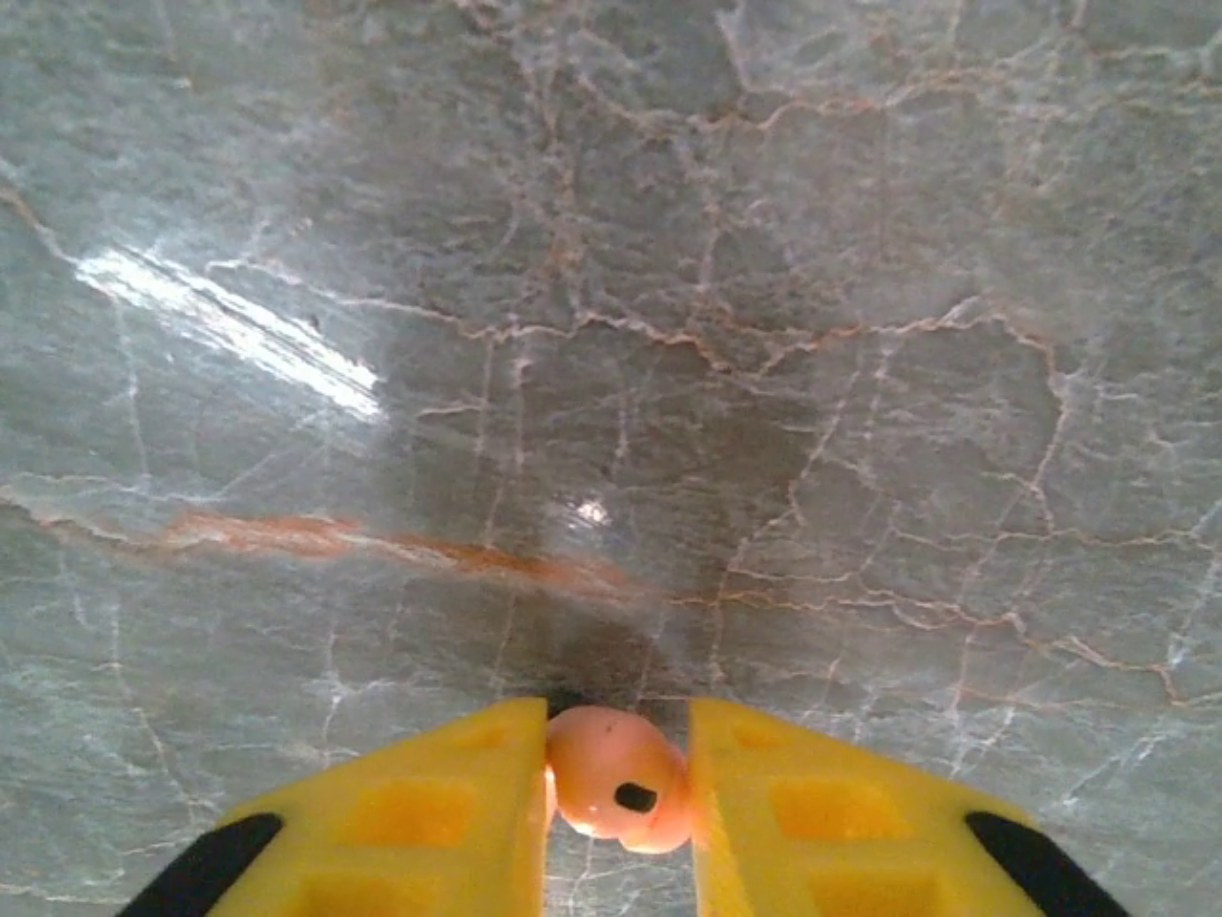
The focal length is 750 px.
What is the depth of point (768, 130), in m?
0.07
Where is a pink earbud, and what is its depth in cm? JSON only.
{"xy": [617, 778], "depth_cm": 8.8}
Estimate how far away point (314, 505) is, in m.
0.08
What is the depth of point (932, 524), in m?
0.09
